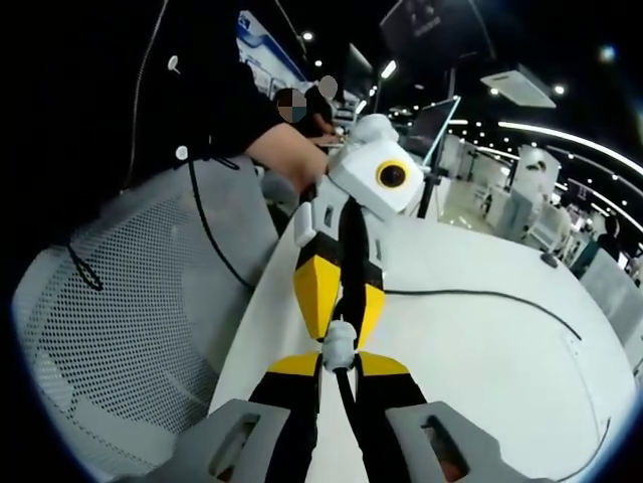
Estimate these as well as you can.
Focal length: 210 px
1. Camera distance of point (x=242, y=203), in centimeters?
29.7 cm, roughly.
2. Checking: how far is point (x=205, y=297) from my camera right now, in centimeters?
It's 19.5 cm away.
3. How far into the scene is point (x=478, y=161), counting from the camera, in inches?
The camera is 159.1 in from point (x=478, y=161).
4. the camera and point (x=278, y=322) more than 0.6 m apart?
No.
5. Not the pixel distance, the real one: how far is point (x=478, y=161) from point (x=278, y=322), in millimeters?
They're about 5845 mm apart.
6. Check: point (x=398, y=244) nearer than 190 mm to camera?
No.
